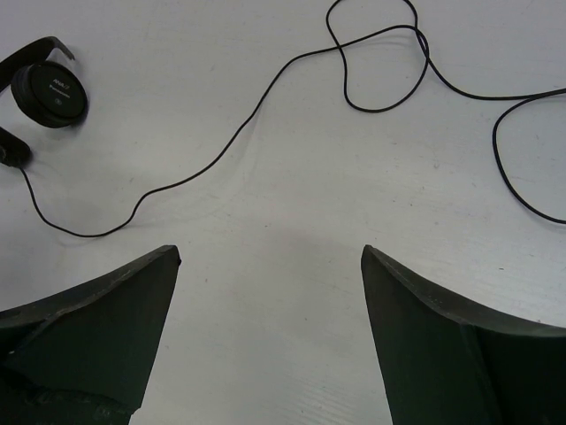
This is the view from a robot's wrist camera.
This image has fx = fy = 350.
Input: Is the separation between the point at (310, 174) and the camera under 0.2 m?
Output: No
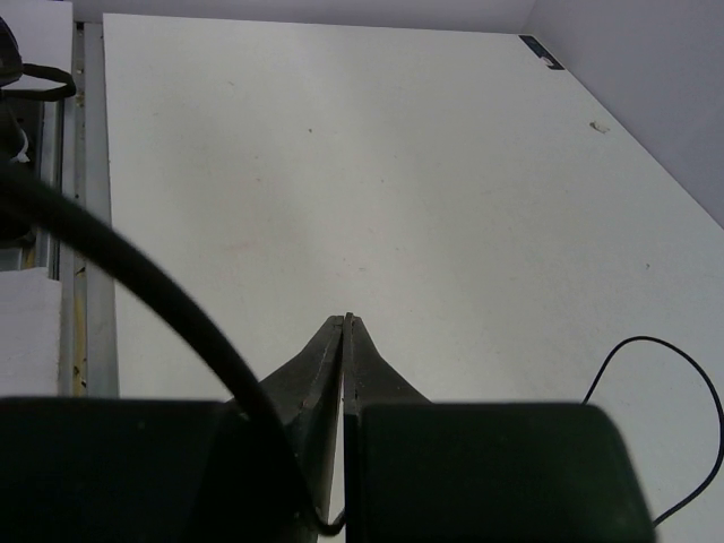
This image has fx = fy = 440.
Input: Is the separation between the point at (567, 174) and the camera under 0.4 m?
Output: No
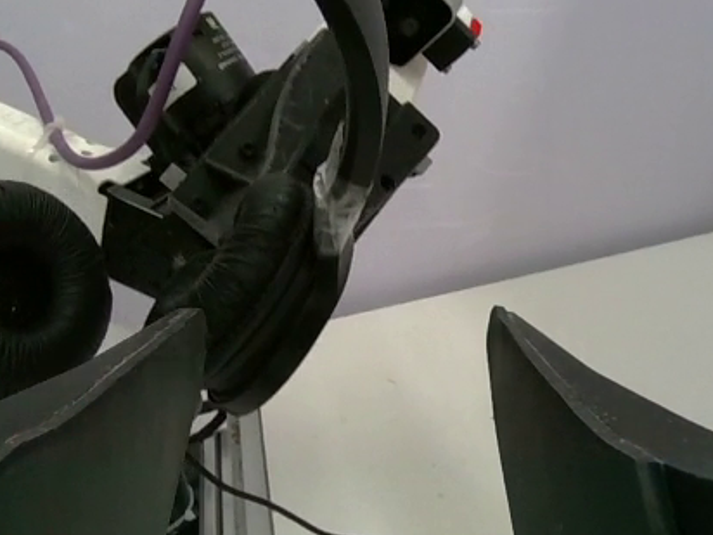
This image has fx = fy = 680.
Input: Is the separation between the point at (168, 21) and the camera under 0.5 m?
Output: No
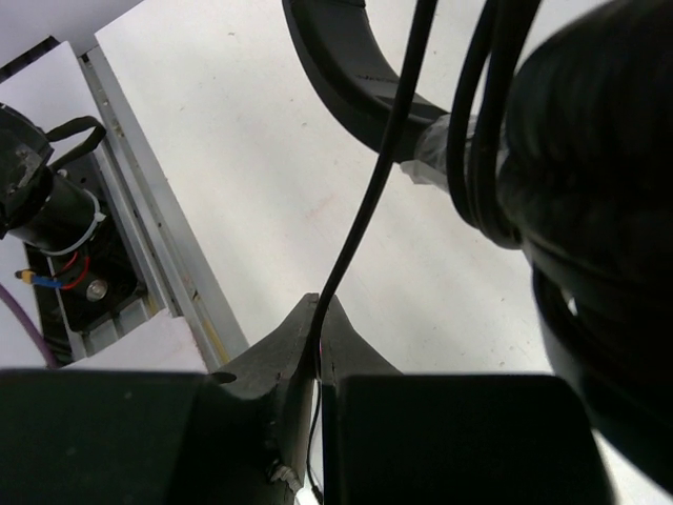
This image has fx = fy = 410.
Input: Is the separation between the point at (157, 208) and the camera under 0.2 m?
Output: No
